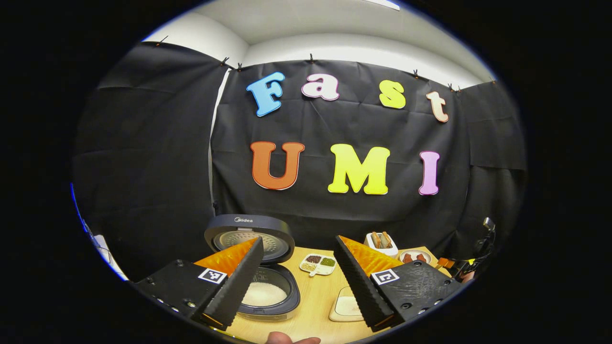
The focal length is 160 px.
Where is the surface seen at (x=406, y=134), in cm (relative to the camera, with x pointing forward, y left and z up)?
(70.8, -56.7, 25.9)

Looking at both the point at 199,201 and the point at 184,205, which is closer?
the point at 184,205

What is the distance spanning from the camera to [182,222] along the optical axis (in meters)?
0.638

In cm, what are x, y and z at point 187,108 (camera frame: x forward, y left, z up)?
(60.3, 68.7, 43.0)

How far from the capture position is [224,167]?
2.778ft

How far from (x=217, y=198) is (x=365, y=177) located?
92.5cm

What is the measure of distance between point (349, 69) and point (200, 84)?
95.0 centimetres

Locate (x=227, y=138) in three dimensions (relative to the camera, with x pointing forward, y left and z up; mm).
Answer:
(838, 493, 249)

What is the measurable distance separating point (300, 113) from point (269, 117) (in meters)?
0.186

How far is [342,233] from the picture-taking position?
0.780 m

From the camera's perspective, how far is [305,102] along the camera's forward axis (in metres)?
0.800

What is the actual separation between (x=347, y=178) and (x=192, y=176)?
2.945ft

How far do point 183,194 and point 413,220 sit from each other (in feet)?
4.385

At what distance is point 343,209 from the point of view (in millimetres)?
789

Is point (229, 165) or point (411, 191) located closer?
point (411, 191)

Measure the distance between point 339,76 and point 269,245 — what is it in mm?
1027

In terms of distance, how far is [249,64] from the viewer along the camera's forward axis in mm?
799

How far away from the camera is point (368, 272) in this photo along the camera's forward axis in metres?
0.074

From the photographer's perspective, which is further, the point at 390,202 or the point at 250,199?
the point at 250,199

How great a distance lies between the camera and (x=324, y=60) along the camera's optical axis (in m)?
0.734

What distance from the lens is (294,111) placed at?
2.671 feet
